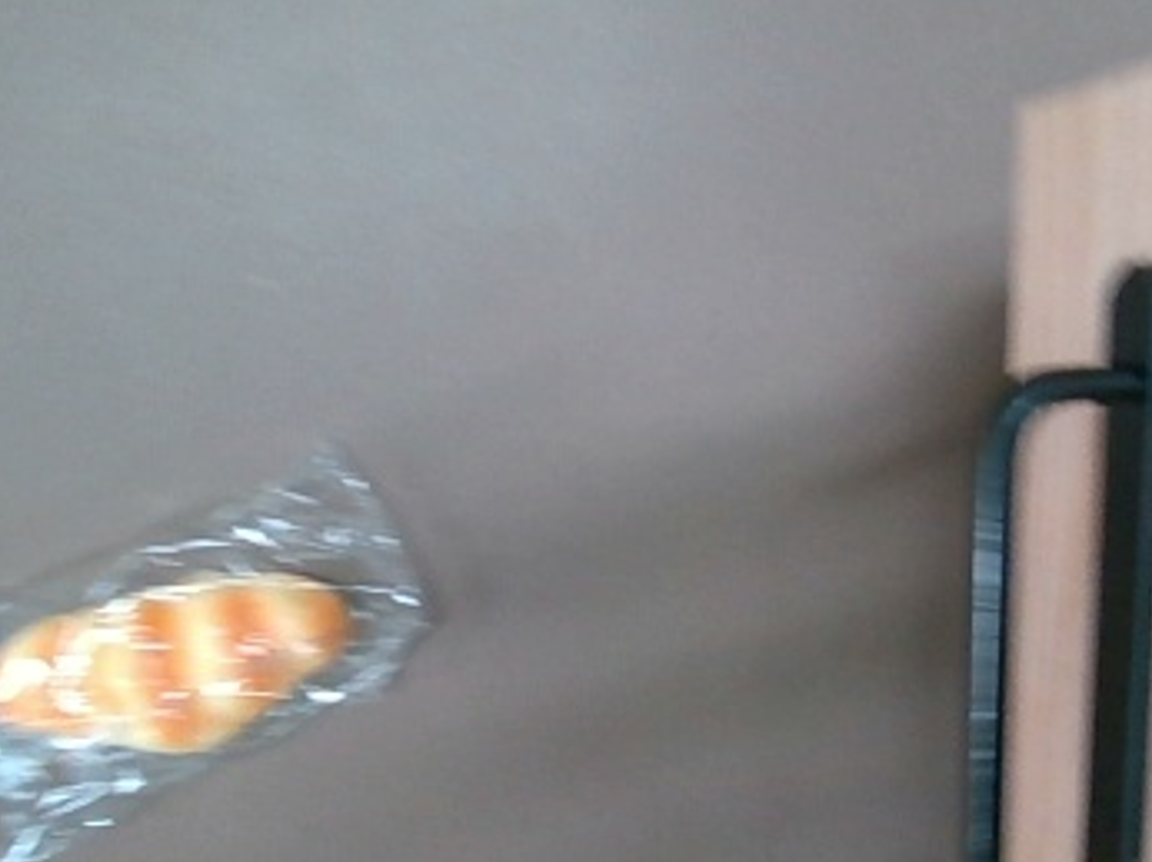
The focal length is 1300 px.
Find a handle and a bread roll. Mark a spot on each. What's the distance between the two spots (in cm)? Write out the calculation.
Handle: at (1127, 387), depth ~ 24.3 cm
Bread roll: at (168, 670), depth ~ 45.4 cm
Gap across the image ~ 28.3 cm
Depth gap = 45.4 - 24.3 = 21.1 cm
Straight-line distance = sqrt(gap across the image**2 + depth gap**2) = sqrt(28.3**2 + 21.1**2) = 35.3 cm
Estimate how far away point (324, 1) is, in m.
0.44
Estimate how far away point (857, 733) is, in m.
0.53
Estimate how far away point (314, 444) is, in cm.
47.6
